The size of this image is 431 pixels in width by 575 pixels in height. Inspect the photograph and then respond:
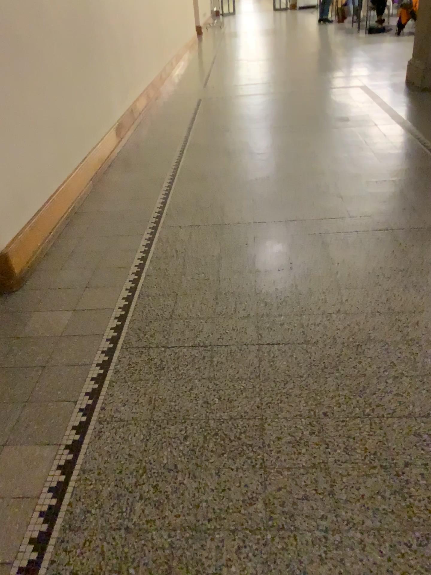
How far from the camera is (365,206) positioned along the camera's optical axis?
9.91 ft

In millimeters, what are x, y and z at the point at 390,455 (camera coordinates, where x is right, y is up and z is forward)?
(551, -546, 1485)

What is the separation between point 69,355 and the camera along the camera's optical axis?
2.03 meters

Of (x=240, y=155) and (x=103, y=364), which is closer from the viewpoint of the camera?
(x=103, y=364)

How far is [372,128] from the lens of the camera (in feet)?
14.6

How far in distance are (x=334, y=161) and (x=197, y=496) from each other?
300 centimetres

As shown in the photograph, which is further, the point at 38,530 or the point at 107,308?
the point at 107,308

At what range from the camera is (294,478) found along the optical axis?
1.45 metres

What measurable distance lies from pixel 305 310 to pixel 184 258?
32.2 inches

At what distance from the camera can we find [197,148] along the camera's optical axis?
171 inches

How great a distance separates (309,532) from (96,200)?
9.20 feet

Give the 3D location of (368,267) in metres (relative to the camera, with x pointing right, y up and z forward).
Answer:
(0.78, 0.07, 2.42)

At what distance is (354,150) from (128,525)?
3.44 m

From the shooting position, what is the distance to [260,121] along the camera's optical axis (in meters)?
4.93

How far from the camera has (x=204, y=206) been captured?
3.24 metres

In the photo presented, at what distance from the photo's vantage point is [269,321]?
212 centimetres

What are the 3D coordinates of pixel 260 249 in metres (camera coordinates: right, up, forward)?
(0.26, 0.18, 2.69)

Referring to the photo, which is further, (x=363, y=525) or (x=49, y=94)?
(x=49, y=94)

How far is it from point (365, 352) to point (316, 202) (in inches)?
59.0

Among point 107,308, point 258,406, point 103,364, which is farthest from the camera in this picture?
point 107,308

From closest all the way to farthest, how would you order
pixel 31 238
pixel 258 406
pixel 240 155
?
pixel 258 406, pixel 31 238, pixel 240 155

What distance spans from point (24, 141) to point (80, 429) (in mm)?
1786

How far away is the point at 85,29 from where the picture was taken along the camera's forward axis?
3918mm
